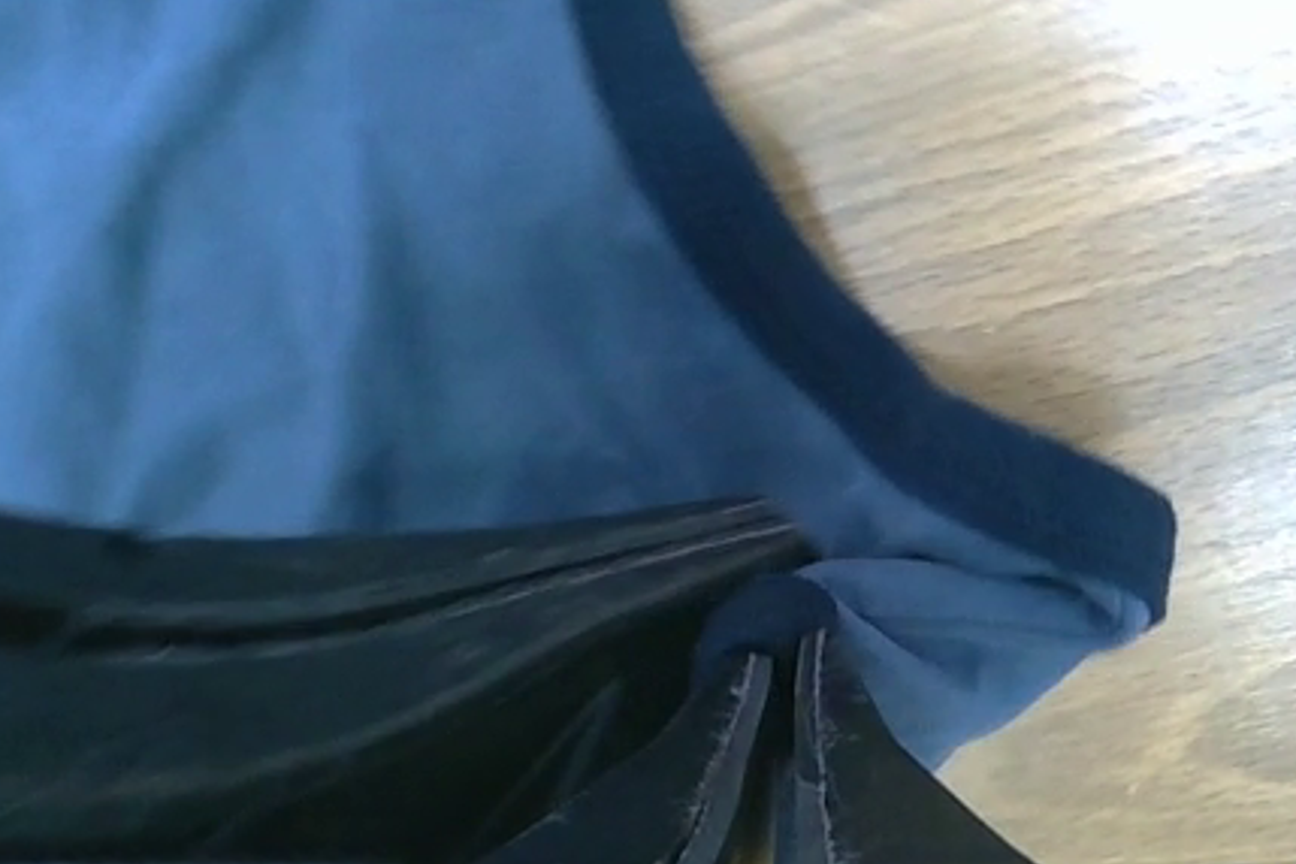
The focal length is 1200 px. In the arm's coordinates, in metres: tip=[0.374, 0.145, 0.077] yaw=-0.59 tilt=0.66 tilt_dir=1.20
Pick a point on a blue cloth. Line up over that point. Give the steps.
Blue cloth: pixel (309, 188)
Where the gripper would land: (785, 667)
Error right in the image ≈ -0.084 m
Error up in the image ≈ 0.061 m
Image right, in the arm's axes = (cos(yaw), sin(yaw)) = (cos(-0.59), sin(-0.59)) = (0.831, -0.556)
Image up, in the arm's axes = (-sin(yaw), cos(yaw)) = (0.556, 0.831)
Move = error right × image right + error up × image up = -0.084 × (0.831, -0.556) + 0.061 × (0.556, 0.831) = (-0.036, 0.097) m
Target = tip + move = (0.374, 0.145) + (-0.036, 0.097) = (0.338, 0.242) m
Length of the move = √((-0.036)² + 0.097²) = 0.103 m
Lined up already (within 0.02 m)? 0.103 ≥ 0.02, so no
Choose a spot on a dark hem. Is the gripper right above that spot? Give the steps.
Dark hem: pixel (1019, 487)
Where the gripper would land: (785, 667)
Error right in the image ≈ 0.027 m
Error up in the image ≈ 0.015 m
Image right, in the arm's axes = (cos(yaw), sin(yaw)) = (cos(-0.59), sin(-0.59)) = (0.831, -0.556)
Image up, in the arm's axes = (-sin(yaw), cos(yaw)) = (0.556, 0.831)
Move = error right × image right + error up × image up = 0.027 × (0.831, -0.556) + 0.015 × (0.556, 0.831) = (0.031, -0.003) m
Target = tip + move = (0.374, 0.145) + (0.031, -0.003) = (0.405, 0.142) m
Length of the move = √(0.031² + (-0.003)²) = 0.031 m
Lined up (within 0.02 m)? 0.031 ≥ 0.02, so no
